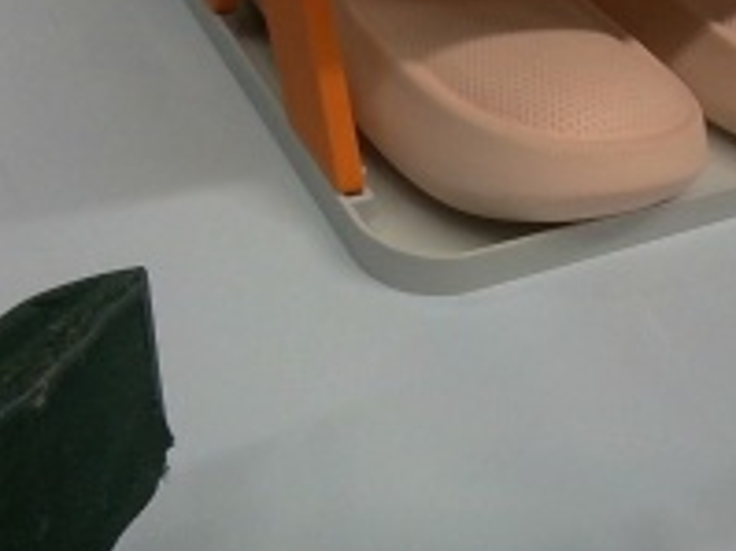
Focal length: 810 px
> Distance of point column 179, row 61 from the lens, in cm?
27.3 cm.
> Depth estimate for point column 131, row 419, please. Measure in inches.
3.4 in.
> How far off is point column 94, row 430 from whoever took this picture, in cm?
8.1 cm.
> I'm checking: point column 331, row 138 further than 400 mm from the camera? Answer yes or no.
No.
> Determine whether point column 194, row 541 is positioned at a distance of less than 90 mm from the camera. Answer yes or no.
No.
